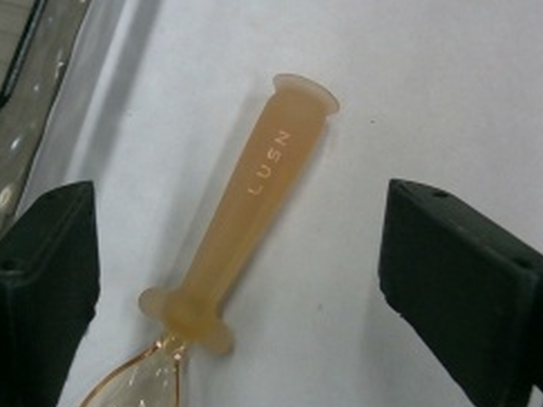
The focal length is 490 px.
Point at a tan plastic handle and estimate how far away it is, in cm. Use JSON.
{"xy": [289, 128], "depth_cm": 14.3}
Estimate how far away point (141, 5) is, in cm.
16.4
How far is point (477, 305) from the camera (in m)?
0.07
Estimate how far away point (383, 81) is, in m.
0.15
